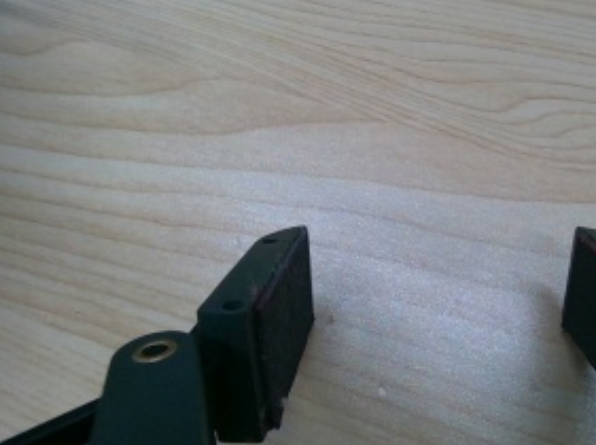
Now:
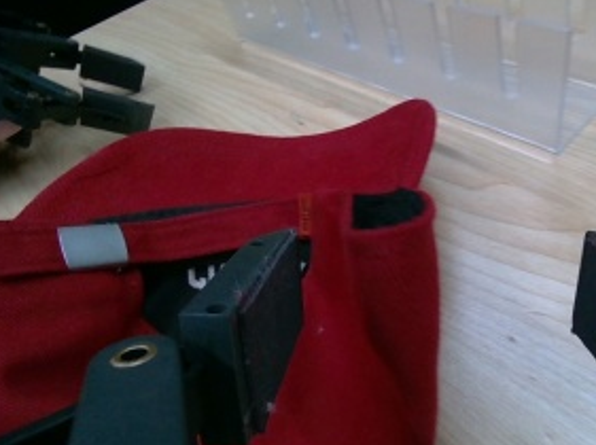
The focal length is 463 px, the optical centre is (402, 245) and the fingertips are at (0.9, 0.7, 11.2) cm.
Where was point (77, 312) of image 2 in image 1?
out of view
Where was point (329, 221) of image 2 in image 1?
out of view
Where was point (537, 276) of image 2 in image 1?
[109, 161]
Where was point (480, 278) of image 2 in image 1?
[19, 181]
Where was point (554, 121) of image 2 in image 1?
out of view
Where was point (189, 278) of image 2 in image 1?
out of view
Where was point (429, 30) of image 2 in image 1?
out of view
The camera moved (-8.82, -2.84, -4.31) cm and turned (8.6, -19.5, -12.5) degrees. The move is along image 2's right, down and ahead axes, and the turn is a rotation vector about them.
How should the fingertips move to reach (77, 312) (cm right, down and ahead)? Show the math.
Match in image 1: out of view, so can't triangulate
Estimated depth: about 17.8 cm
Right of the camera = (x - centre x) * depth / focal length = (77 - 402) * 17.8 / 463 = -12.5 cm
Down from the camera = (y - centre y) * depth / focal length = (312 - 245) * 17.8 / 463 = 2.6 cm
Offset = (right, down, depth) - fingertips = (-12.5, 2.6, 17.8) - (0.9, 0.7, 11.2) = (-13.4, 1.9, 6.6) cm
Would the fingertips close on that exact spot? no
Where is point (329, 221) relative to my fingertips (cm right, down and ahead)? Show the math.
Match in image 1: out of view, so can't triangulate
Estimated depth: about 18.7 cm
Right of the camera = (x - centre x) * depth / focal length = (329 - 402) * 18.7 / 463 = -2.9 cm
Down from the camera = (y - centre y) * depth / focal length = (221 - 245) * 18.7 / 463 = -1.0 cm
Offset = (right, down, depth) - fingertips = (-2.9, -1.0, 18.7) - (0.9, 0.7, 11.2) = (-3.8, -1.7, 7.5) cm
Would the fingertips close on that exact spot? no
